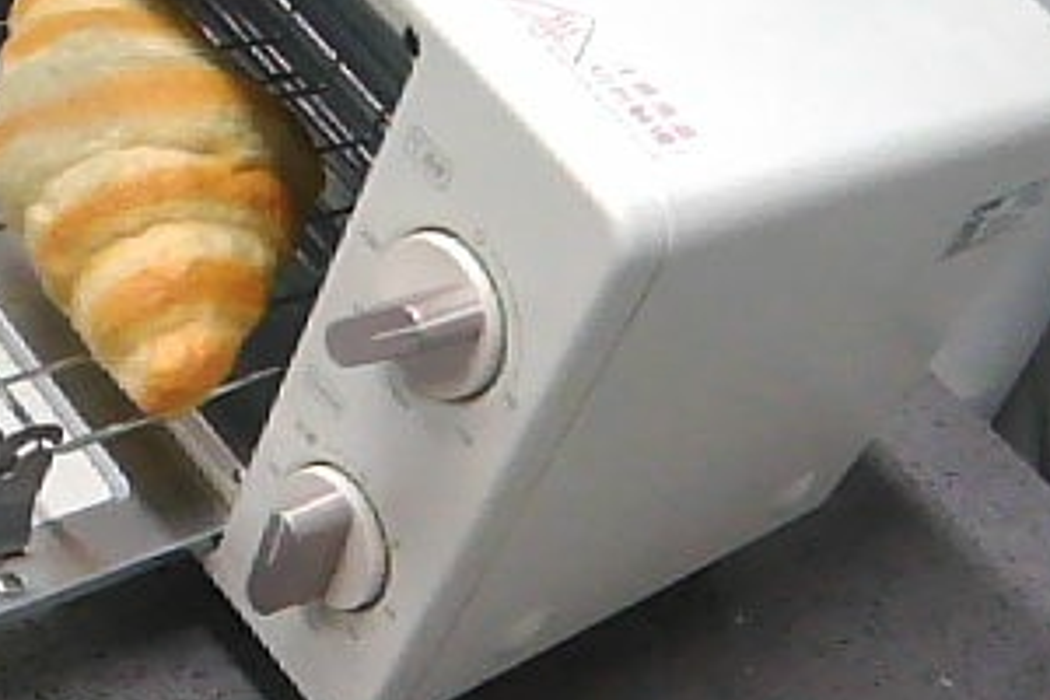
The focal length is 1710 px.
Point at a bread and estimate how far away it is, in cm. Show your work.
Position in the image: (155, 183)
Edges: (4, 44), (265, 313)
Span in pixels = √((265 - 4)² + (313 - 44)²) = 375 px
True span ≈ 9.4 cm
Depth = focal length · true span / span in pixels = 1710 · 9.4 / 375 = 42.9 cm
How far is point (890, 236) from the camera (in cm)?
41.0
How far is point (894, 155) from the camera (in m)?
0.38
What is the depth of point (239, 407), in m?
0.47
